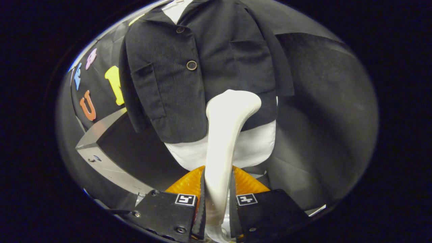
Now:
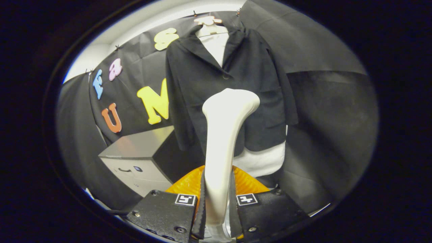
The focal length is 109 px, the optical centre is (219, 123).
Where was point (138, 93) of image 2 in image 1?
[105, 75]
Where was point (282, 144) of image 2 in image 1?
[272, 124]
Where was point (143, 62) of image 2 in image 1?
[114, 45]
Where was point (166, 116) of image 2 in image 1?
hidden
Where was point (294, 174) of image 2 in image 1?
[285, 163]
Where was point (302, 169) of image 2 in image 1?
[294, 157]
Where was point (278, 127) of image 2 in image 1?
[265, 95]
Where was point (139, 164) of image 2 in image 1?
[97, 154]
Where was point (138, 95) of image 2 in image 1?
[106, 76]
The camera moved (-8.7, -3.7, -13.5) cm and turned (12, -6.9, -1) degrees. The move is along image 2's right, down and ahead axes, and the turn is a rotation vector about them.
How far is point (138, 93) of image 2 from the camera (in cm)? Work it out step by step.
In image 1: (105, 75)
Lens distortion: too large to triangulate
Depth by eye ≈ 59.7 cm
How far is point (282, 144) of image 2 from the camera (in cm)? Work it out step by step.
In image 1: (272, 124)
Lens distortion: too large to triangulate
Depth by eye ≈ 38.6 cm
